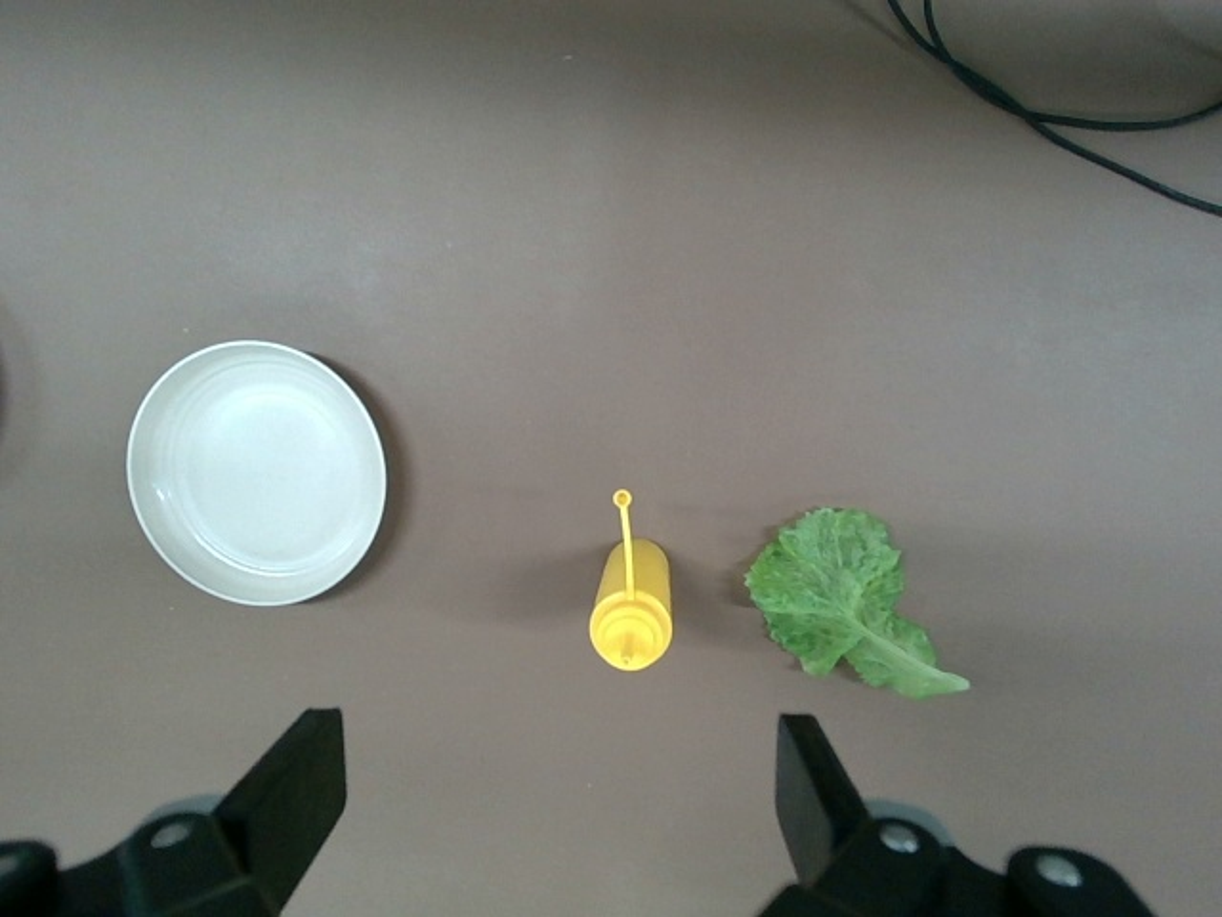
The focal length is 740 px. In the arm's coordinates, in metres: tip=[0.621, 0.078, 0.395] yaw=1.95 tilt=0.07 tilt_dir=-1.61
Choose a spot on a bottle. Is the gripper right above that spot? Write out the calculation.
Bottle: at (627, 602)
Where the gripper would land: (620, 523)
Gap right in the picture ≈ 0.004 m
Gap up in the picture ≈ -0.042 m
Picture right, in the arm's axes = (cos(yaw), sin(yaw)) = (cos(1.95), sin(1.95)) = (-0.370, 0.929)
Picture up, in the arm's axes = (-sin(yaw), cos(yaw)) = (-0.929, -0.370)
Move = gap right × picture right + gap up × picture up = 0.004 × (-0.370, 0.929) + (-0.042) × (-0.929, -0.370) = (0.038, 0.019) m
Target = tip + move = (0.621, 0.078) + (0.038, 0.019) = (0.659, 0.097) m
Distance to move = √(0.038² + 0.019²) = 0.042 m
Lined up (within 0.02 m)? 0.042 ≥ 0.02, so no
